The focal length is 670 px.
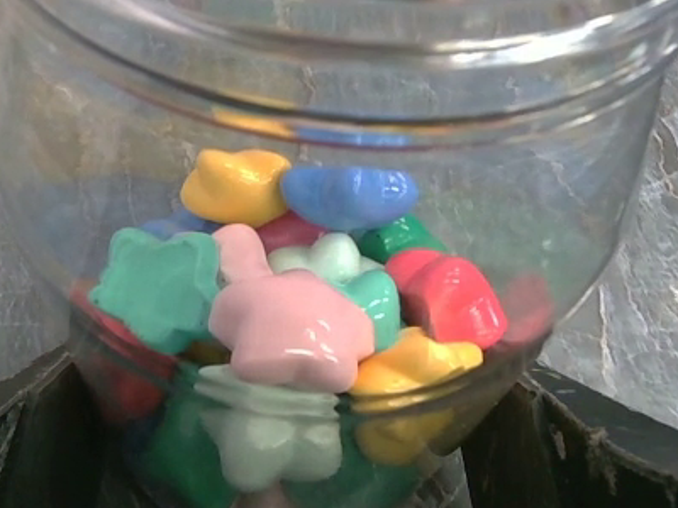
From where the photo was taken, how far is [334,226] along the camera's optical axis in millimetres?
109

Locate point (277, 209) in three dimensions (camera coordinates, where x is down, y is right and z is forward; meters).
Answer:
(-0.007, -0.010, 0.109)

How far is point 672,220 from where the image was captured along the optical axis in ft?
0.634

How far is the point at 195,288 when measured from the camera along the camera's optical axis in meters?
0.099

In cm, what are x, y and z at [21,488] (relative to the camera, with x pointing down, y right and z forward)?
(3.2, -4.3, 8.8)

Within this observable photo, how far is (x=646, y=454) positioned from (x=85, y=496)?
9.1cm

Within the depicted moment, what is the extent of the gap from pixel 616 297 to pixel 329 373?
0.371 ft

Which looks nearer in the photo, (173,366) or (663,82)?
(173,366)

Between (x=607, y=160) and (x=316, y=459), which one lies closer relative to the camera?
(x=316, y=459)

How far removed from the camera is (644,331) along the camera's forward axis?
17.2 centimetres

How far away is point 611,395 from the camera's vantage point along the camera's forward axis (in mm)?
161

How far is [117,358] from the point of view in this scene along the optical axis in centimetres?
10.4

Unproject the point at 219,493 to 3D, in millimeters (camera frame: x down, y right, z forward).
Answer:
(39, -19, 107)

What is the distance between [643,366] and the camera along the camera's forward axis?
0.166m

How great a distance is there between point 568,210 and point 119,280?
0.140 metres

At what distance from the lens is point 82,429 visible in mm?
113

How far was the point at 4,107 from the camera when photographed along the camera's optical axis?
7.29 inches

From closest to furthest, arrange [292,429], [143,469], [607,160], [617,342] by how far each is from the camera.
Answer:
[292,429] < [143,469] < [617,342] < [607,160]

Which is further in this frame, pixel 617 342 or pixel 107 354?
pixel 617 342

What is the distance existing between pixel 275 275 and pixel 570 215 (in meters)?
0.126

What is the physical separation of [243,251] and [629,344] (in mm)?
113

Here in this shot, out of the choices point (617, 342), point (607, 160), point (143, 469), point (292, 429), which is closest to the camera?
point (292, 429)
